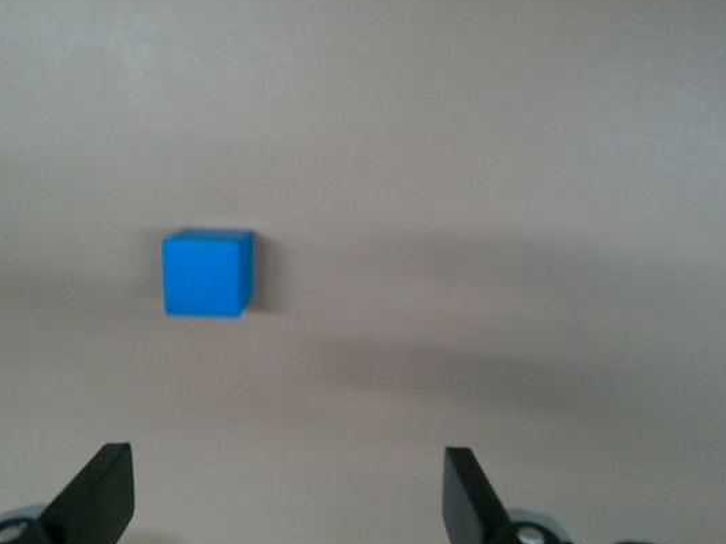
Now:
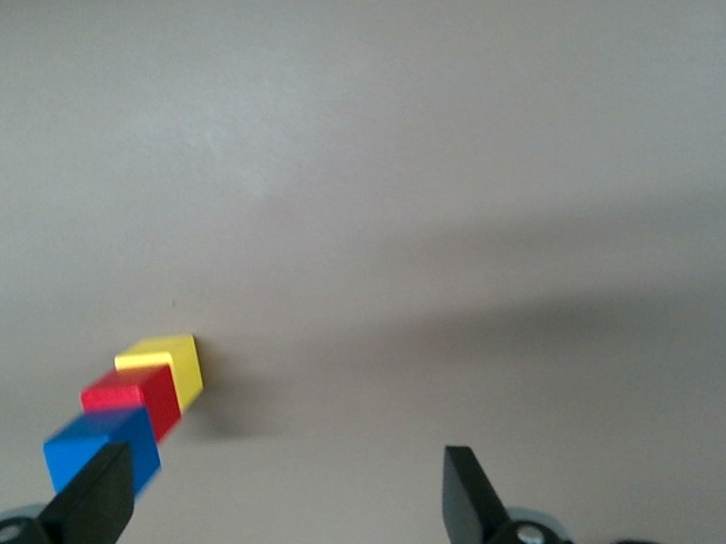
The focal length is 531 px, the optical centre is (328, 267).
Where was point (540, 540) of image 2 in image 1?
on the gripper
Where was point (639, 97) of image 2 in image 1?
[241, 100]
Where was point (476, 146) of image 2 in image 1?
[67, 100]
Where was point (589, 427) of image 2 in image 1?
[143, 426]
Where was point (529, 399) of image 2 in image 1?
[87, 384]
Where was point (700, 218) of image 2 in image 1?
[280, 245]
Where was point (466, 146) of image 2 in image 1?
[57, 97]
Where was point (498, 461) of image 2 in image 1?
[47, 439]
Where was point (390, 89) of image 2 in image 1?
out of view
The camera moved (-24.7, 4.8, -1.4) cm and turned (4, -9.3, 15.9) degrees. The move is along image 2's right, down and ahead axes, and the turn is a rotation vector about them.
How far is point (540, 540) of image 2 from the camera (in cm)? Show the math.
Same point in image 1: it moves with the camera, so can't triangulate
Depth by eye ~ 10.2 cm
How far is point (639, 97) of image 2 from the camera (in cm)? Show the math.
Same point in image 1: (241, 100)
Lens distortion: small
Without the rotation = (241, 100) rotated by (-4, 9.3, -15.9) degrees = (292, 160)
Shift in x = 292 - 639 = -347 px
Pixels from centre = 292 - 328 = -36 px
Depth = (focal length * move right - pixels from centre * move ahead) / shift = (531 * (-24.7) - (-36) * (-1.4)) / (-347) = (-13115.7 - 50.4) / (-347) = -13166.1 / (-347) = 37.9 cm
